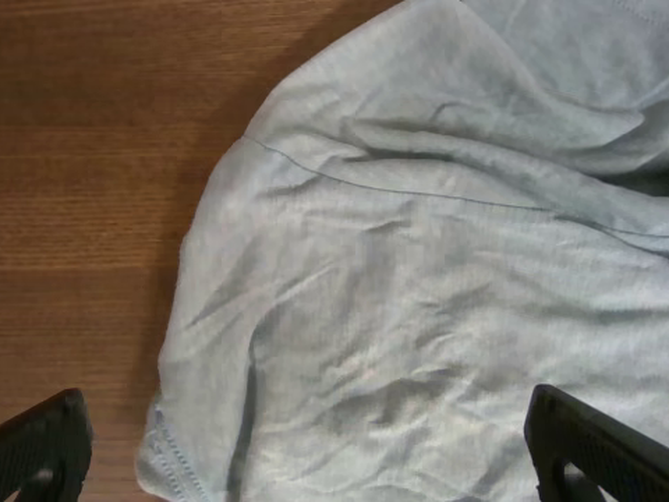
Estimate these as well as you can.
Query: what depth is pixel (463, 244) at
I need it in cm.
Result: 20
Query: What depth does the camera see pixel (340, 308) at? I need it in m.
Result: 0.20
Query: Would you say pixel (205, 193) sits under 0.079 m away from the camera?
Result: no
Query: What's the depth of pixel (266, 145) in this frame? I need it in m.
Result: 0.19
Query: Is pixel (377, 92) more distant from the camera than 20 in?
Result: no
